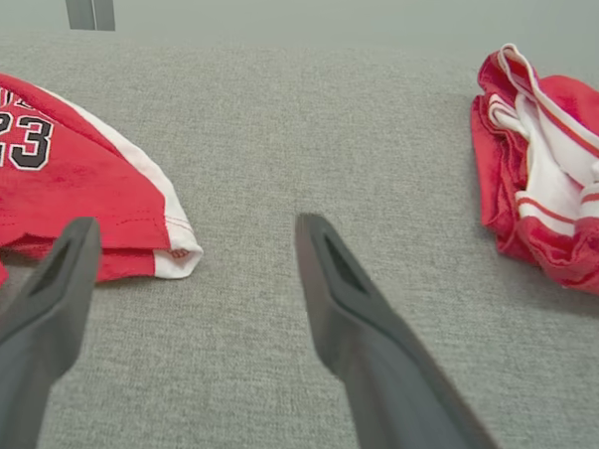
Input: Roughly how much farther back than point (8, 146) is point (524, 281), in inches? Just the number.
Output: 1.7
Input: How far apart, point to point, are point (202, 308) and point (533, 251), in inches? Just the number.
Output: 5.3
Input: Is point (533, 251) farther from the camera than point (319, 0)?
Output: No.
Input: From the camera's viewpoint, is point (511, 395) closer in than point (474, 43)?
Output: Yes.
